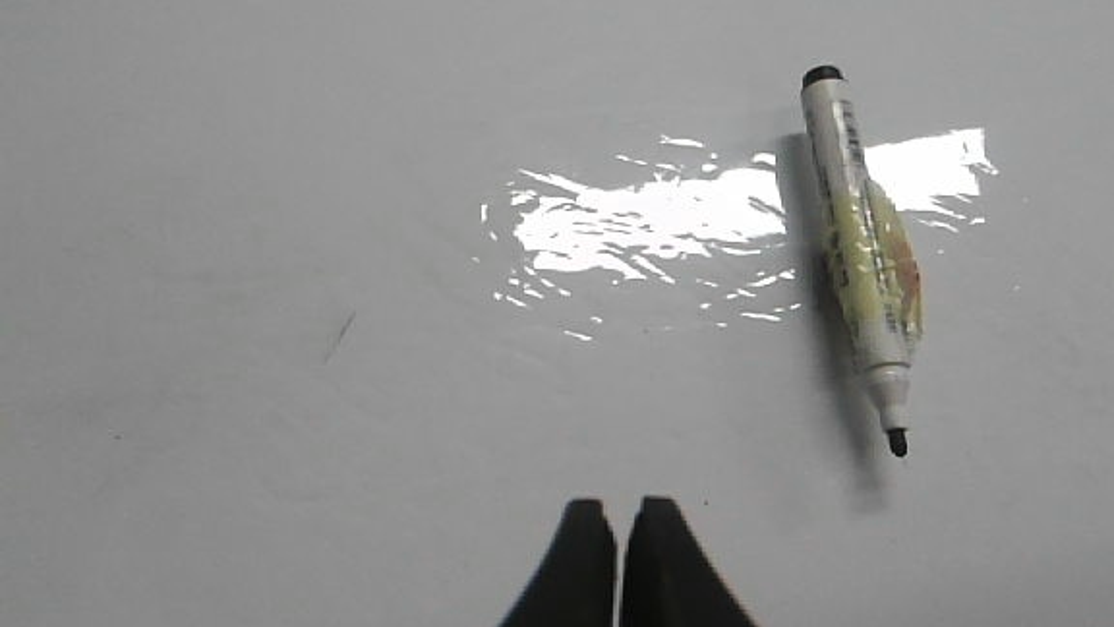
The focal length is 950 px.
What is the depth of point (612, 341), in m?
0.302
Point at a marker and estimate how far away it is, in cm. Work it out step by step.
Position in the image: (875, 275)
Edge pixels: (812, 71), (908, 387)
Size in pixels = √((908 - 812)² + (387 - 71)²) = 330 px
Physical size ≈ 10.1 cm
Distance from the camera = focal length × physical size / size in pixels = 950 × 10.1 / 330 = 29.1 cm
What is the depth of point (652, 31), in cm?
35.2
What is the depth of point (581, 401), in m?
0.293
